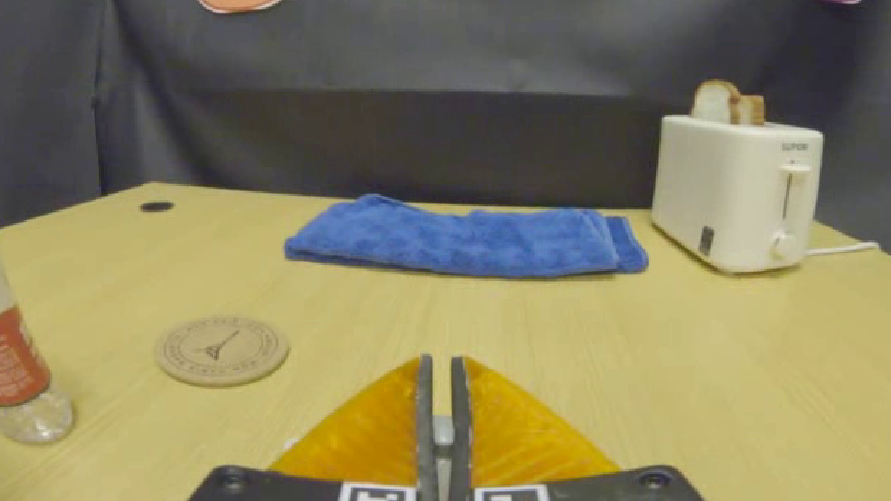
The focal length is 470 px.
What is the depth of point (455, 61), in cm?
68.5
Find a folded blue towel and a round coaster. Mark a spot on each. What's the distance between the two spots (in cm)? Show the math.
Folded blue towel: pixel (464, 236), depth ≈ 49.9 cm
Round coaster: pixel (222, 349), depth ≈ 27.3 cm
Gap across the image ≈ 18.2 cm
Depth gap = 49.9 - 27.3 = 22.6 cm
Total distance = √(gap across the image² + depth gap²) = √(18.2² + 22.6²) = 29.0 cm
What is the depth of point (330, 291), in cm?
38.8
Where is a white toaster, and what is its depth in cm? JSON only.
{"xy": [737, 193], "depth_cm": 39.5}
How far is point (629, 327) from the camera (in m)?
0.322
